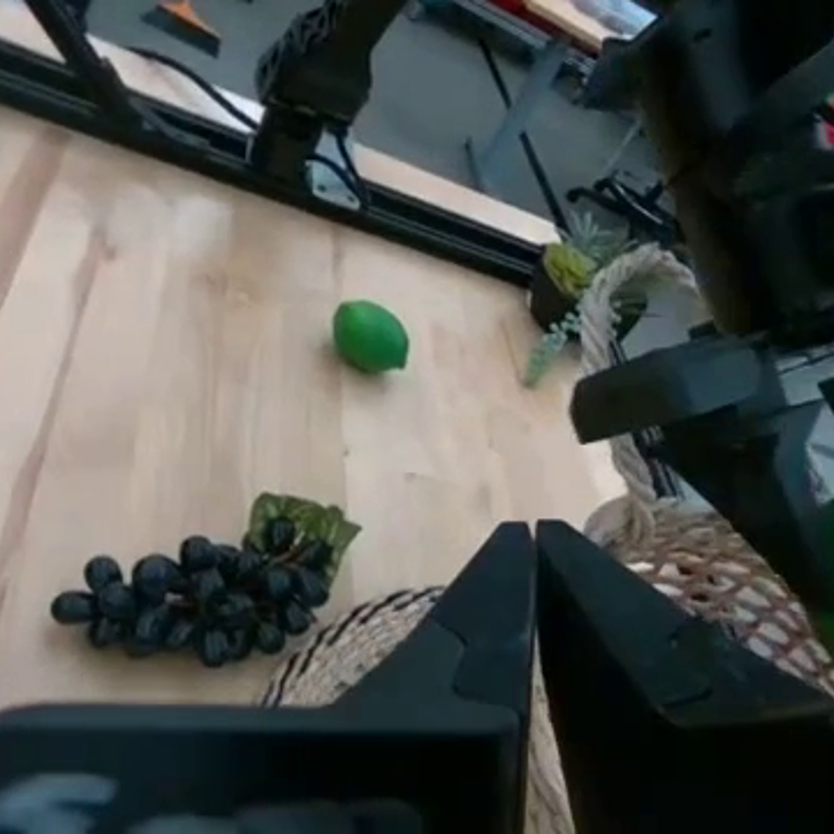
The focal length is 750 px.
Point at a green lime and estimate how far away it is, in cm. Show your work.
Pixel: (369, 327)
Endpoints: (334, 337), (406, 337)
Apparent size = 406 − 334 = 72 px
True size ≈ 5.6 cm
Depth = focal length × true size / apparent size = 750 × 5.6 / 72 = 58.3 cm
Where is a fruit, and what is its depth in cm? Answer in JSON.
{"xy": [75, 612], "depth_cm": 35.2}
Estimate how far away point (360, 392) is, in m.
0.584
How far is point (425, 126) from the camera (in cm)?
300.0
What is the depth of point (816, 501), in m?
0.238
